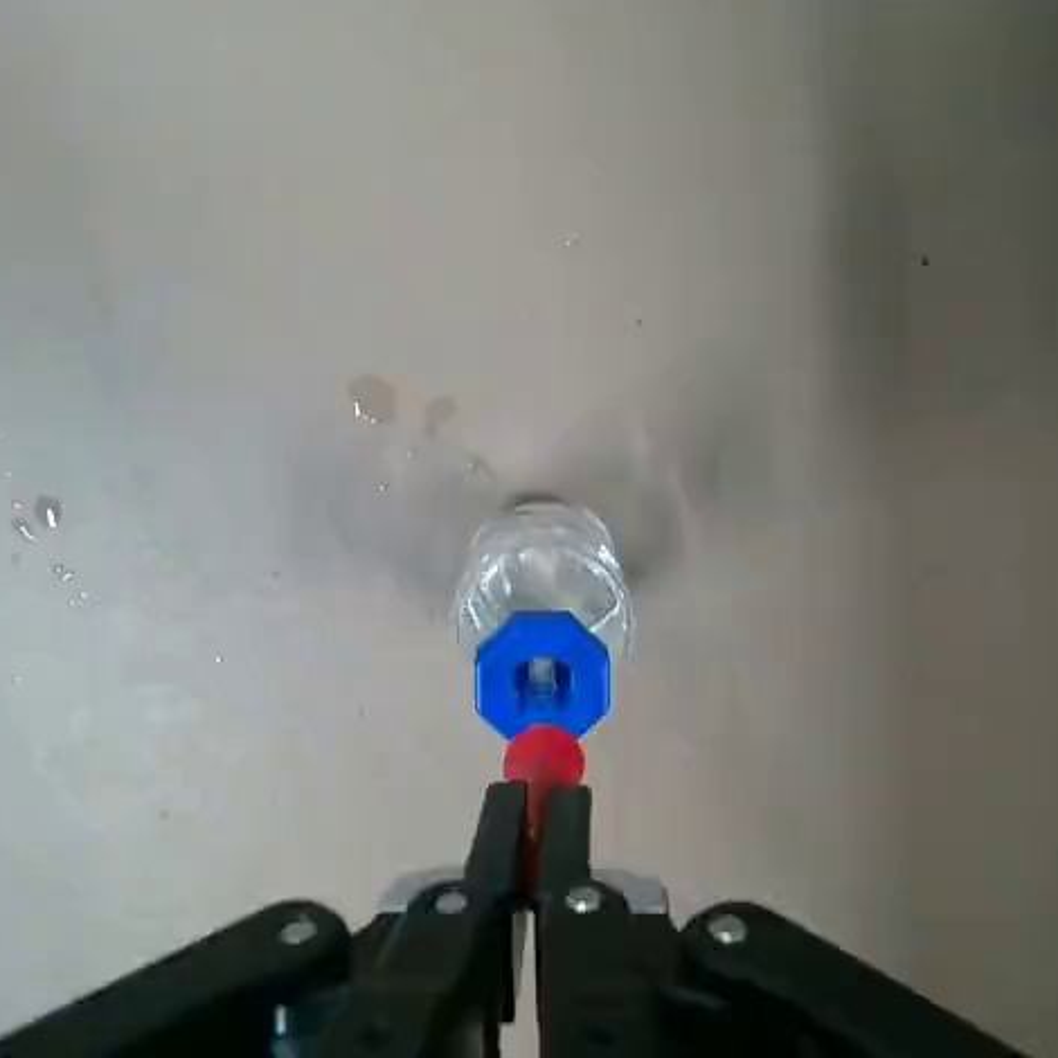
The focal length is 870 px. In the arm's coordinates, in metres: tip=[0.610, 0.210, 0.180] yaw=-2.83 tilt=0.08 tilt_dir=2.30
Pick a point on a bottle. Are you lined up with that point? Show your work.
Bottle: at (539, 557)
Going straight down, the gripper lands at: (549, 680)
Offset right in the image ≈ -0.003 m
Offset up in the image ≈ 0.022 m
Image right, in the arm's axes = (cos(yaw), sin(yaw)) = (cos(-2.83), sin(-2.83)) = (-0.952, -0.307)
Image up, in the arm's axes = (-sin(yaw), cos(yaw)) = (0.307, -0.952)
Move = offset right × image right + offset up × image up = -0.003 × (-0.952, -0.307) + 0.022 × (0.307, -0.952) = (0.010, -0.020) m
New position = tip + move = (0.610, 0.210) + (0.010, -0.020) = (0.620, 0.190) m
Distance to move = √(0.010² + (-0.020)²) = 0.022 m
Lined up (within 0.02 m)? 0.022 ≥ 0.02, so no
